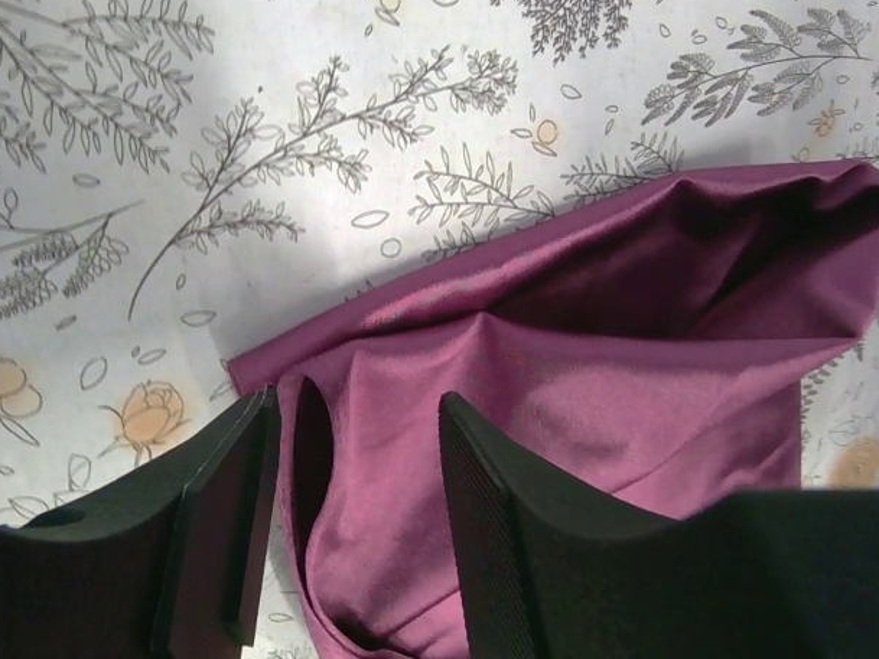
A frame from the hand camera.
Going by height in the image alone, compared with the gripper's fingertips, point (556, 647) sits lower.
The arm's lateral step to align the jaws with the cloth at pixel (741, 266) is 14.2 cm right.
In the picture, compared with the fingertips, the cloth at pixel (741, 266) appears higher.
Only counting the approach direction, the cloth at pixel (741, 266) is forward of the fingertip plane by 8.1 cm.
